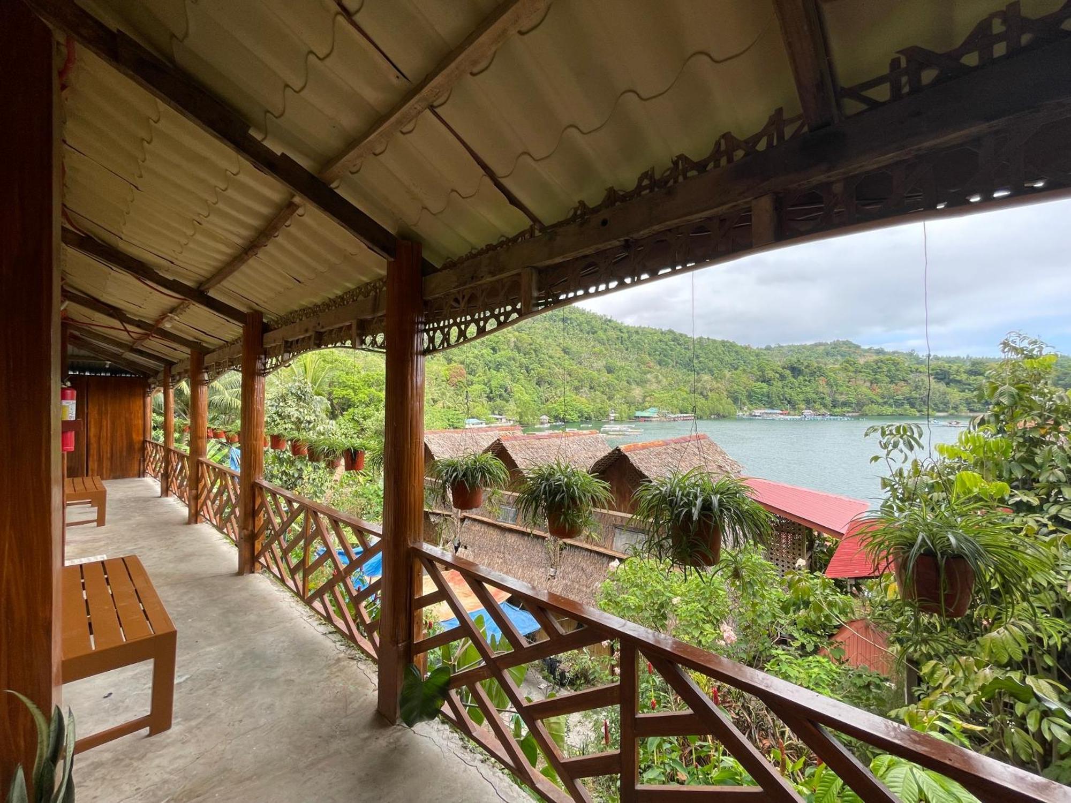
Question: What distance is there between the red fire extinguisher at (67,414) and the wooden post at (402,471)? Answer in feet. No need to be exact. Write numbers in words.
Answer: nine feet

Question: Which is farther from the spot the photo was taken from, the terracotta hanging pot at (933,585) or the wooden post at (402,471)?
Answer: the wooden post

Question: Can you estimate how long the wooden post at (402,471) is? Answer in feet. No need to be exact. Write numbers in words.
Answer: eight feet

